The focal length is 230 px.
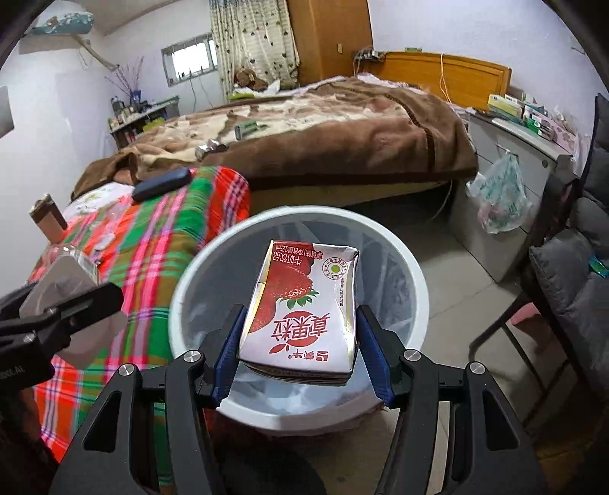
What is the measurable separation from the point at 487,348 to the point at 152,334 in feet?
2.82

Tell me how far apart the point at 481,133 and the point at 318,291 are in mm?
879

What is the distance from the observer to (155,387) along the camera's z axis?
5.9 centimetres

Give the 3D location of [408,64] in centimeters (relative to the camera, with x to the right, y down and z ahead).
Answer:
(74.6, -126.4, 106.5)

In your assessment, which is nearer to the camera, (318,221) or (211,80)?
(318,221)

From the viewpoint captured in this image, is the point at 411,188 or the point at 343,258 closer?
the point at 343,258

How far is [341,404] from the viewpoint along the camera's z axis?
0.13m

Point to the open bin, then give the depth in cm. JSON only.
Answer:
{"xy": [198, 263], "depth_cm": 24.1}

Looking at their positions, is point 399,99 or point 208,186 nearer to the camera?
point 208,186

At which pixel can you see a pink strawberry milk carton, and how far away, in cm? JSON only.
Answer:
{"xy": [305, 308], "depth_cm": 10.3}

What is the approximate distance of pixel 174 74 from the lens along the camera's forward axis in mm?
1793

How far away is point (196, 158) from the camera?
28.85 inches

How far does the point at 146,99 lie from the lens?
1.83 metres

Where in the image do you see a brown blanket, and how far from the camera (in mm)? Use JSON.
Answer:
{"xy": [323, 126], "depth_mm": 658}

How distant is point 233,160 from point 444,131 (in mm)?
744

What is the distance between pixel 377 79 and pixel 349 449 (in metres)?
1.99

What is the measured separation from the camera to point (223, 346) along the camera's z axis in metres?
0.08

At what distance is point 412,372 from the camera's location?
6.6 cm

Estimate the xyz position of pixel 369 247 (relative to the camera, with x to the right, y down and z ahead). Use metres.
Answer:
(0.081, -0.006, 0.257)

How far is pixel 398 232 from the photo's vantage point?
37.42 inches

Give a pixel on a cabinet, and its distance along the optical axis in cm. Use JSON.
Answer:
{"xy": [477, 238], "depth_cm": 73.9}
